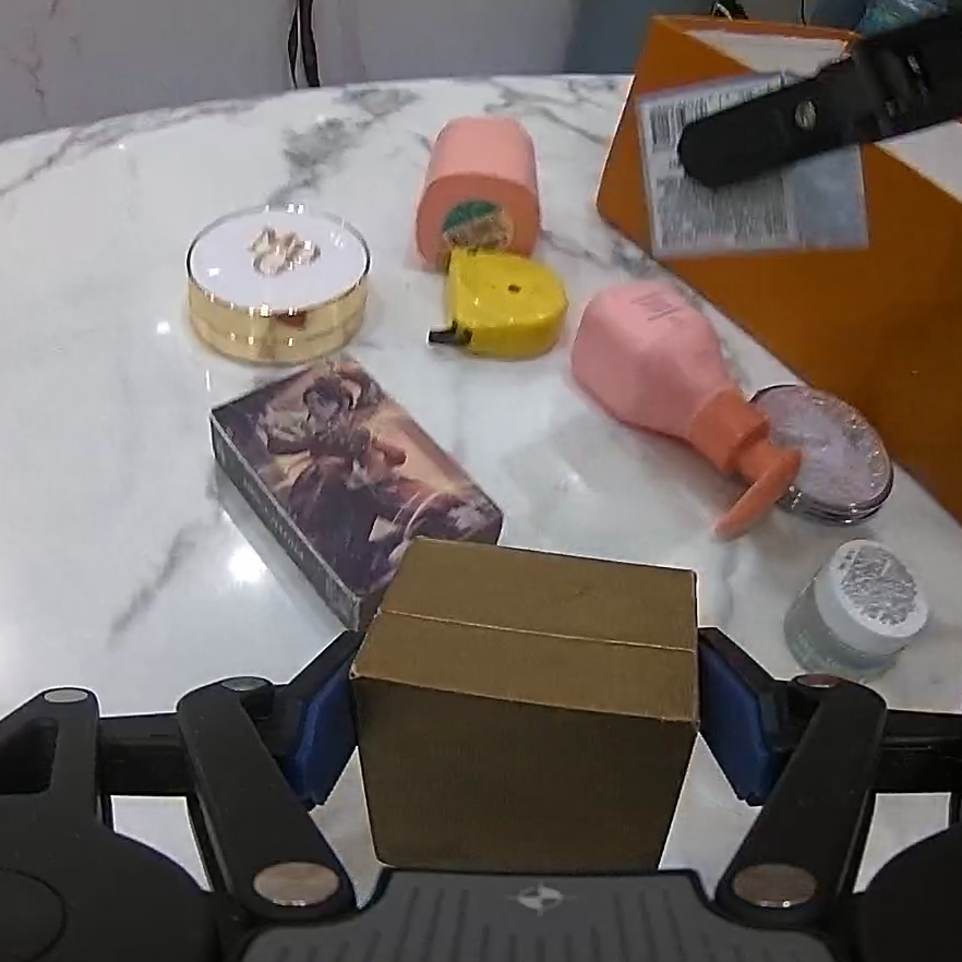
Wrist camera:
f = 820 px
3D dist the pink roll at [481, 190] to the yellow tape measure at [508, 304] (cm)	5
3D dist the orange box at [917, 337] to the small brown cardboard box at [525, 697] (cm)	28
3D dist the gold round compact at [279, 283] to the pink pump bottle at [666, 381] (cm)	15
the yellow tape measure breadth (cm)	5
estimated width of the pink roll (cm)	5
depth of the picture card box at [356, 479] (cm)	25
